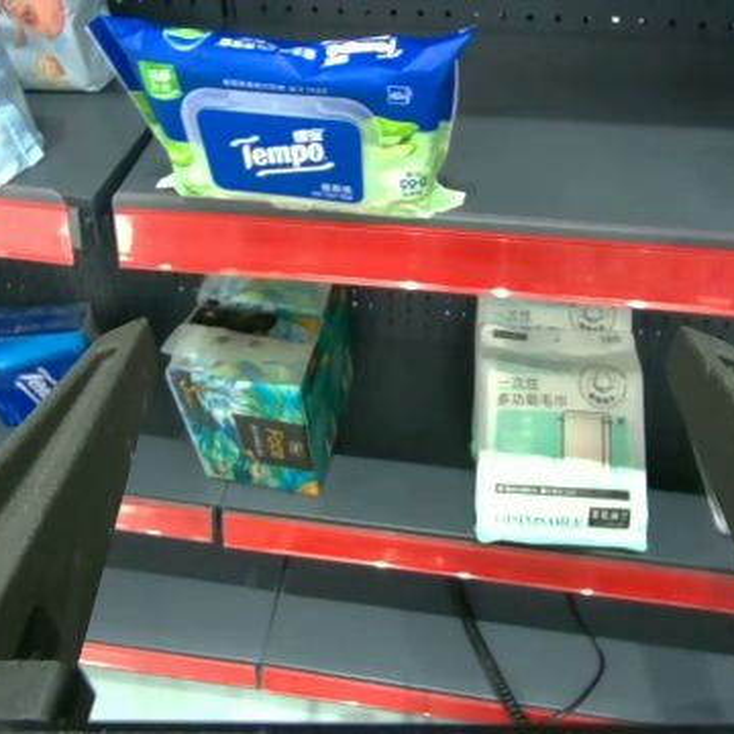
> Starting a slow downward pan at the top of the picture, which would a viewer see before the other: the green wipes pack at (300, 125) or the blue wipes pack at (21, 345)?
the green wipes pack
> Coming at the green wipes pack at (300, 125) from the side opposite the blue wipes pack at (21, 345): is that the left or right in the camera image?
right
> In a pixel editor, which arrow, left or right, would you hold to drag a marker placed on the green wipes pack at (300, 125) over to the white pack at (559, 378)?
right
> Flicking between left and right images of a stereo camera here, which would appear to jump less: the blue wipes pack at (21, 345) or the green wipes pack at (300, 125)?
the blue wipes pack
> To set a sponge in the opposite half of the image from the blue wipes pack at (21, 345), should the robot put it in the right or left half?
right
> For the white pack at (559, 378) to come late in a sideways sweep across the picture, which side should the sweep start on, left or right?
left
